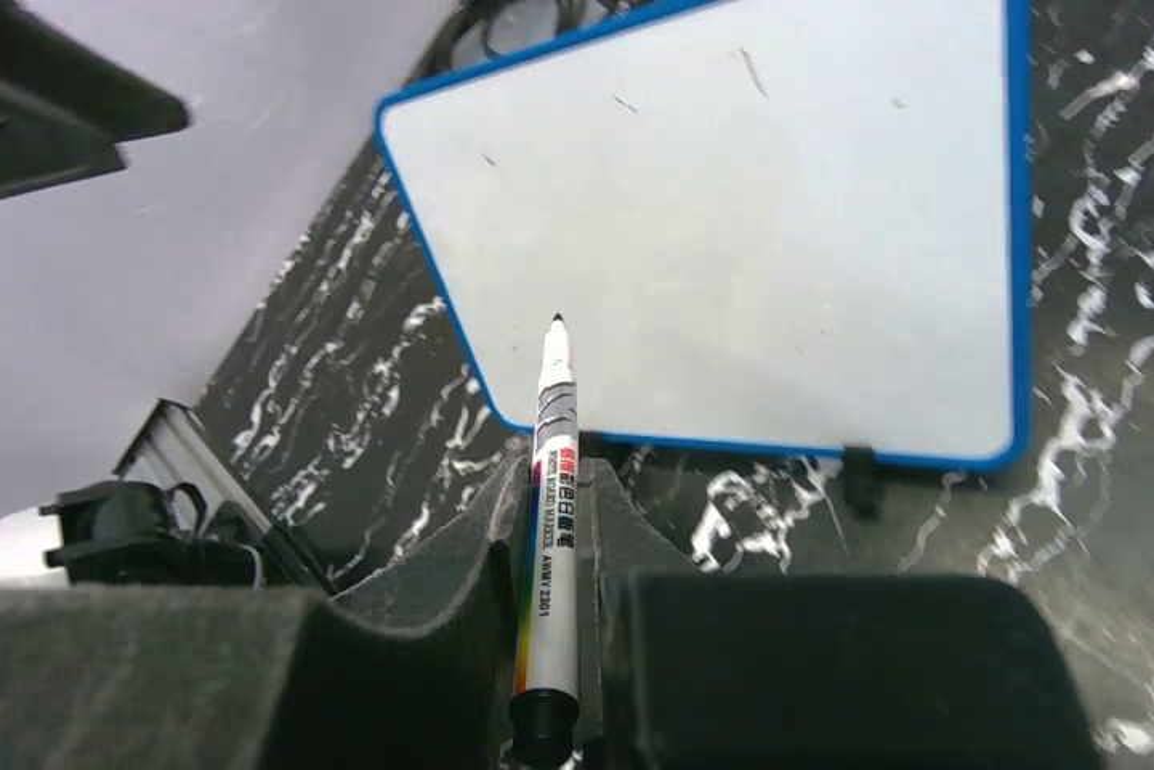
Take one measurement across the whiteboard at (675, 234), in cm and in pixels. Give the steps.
Physical size ≈ 28.7 cm
Endpoints: (419, 234), (1028, 234)
Size in pixels = 1028 - 419 = 609 px
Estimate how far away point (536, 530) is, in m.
0.117
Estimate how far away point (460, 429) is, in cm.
50.8
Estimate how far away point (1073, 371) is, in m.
0.317
